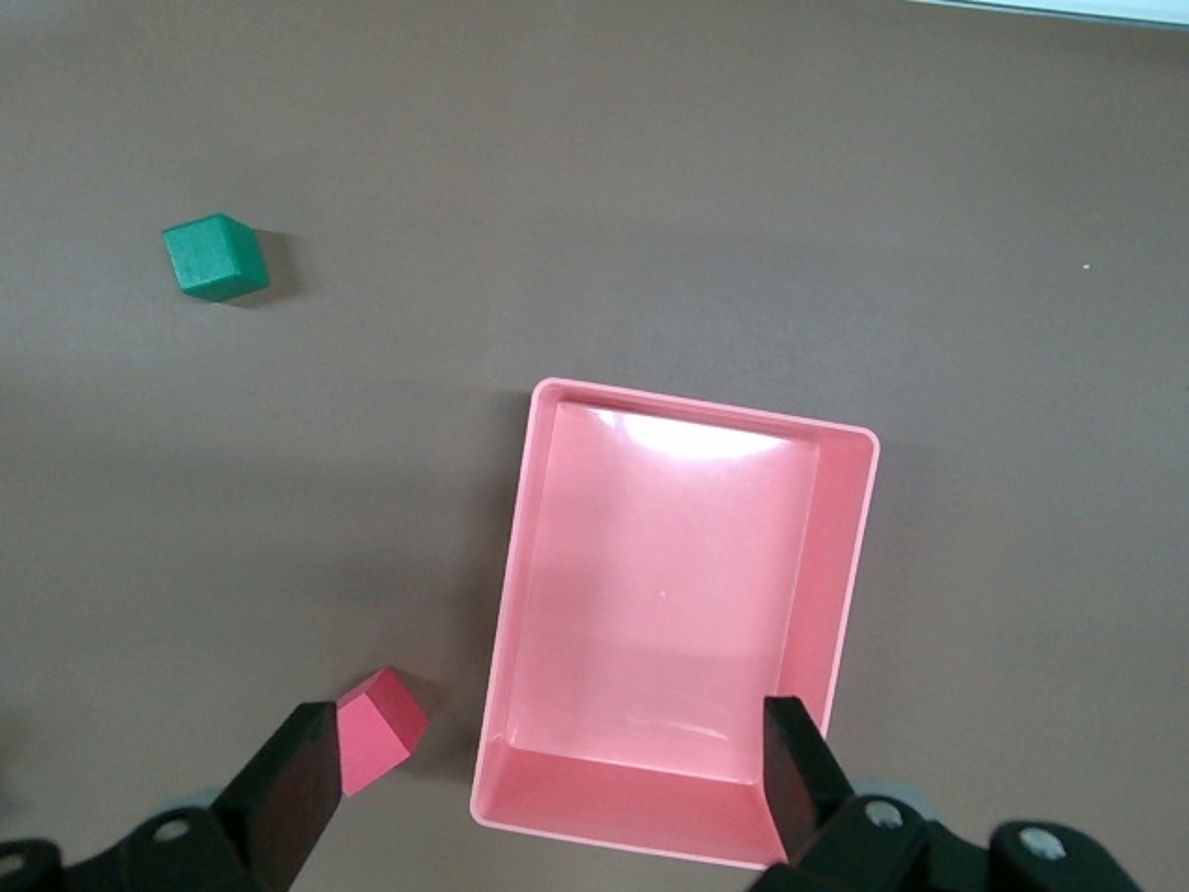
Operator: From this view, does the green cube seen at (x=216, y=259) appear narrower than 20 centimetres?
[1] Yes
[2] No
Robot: 1
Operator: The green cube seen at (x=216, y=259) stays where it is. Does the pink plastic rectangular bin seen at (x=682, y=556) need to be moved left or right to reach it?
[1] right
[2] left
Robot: 2
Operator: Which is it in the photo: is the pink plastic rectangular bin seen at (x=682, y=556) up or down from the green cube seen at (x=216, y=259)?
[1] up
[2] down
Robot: 2
